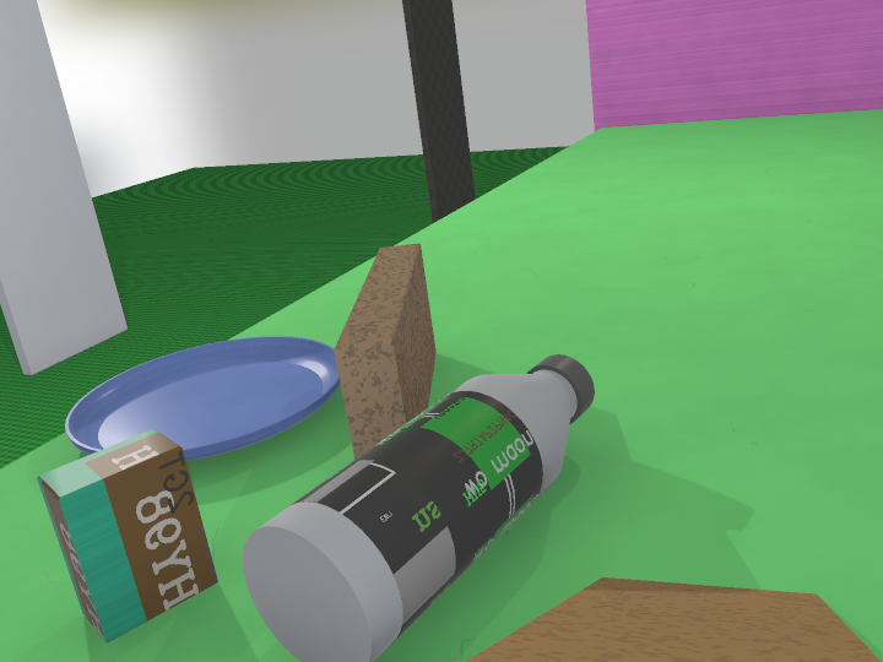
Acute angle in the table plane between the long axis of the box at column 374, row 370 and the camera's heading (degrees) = 6
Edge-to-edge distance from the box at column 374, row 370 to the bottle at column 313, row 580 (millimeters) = 12
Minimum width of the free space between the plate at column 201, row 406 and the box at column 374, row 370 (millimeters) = 23
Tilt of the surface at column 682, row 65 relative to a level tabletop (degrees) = 90
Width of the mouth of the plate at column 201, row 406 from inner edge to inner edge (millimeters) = 149
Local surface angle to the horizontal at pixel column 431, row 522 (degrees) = 61
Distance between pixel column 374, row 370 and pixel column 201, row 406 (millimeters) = 169
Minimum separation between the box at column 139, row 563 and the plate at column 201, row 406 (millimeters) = 70
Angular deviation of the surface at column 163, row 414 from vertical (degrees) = 90
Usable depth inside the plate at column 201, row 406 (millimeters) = 12
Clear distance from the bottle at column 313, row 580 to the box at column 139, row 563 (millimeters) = 42
